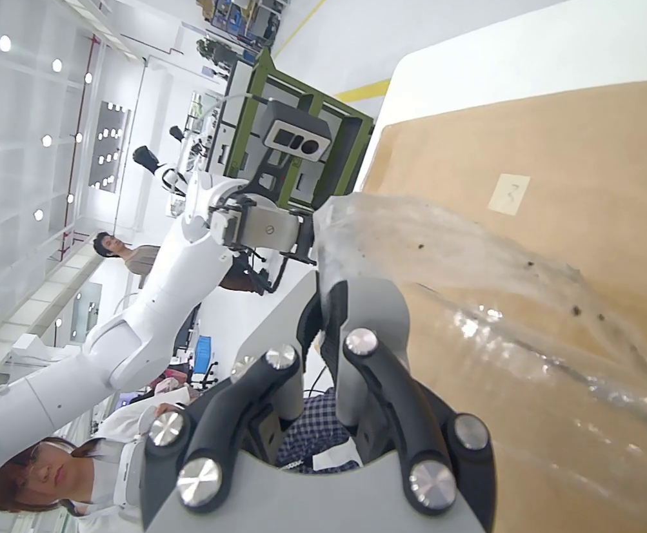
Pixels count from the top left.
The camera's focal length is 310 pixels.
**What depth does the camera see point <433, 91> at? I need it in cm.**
Around 48.0 cm

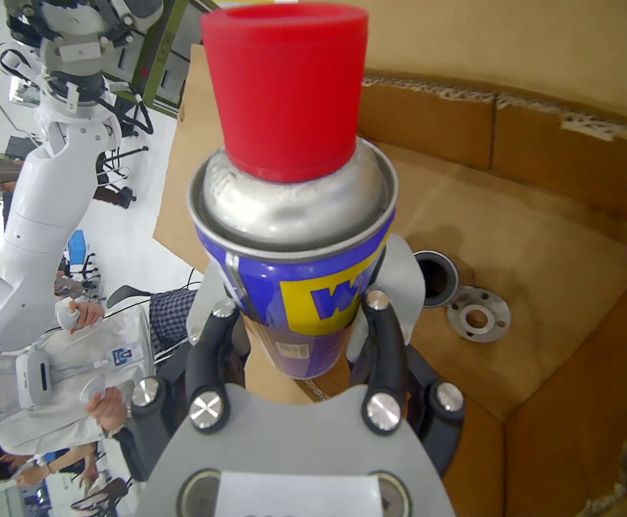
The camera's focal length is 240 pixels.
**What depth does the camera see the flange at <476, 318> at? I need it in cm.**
Around 23.7 cm

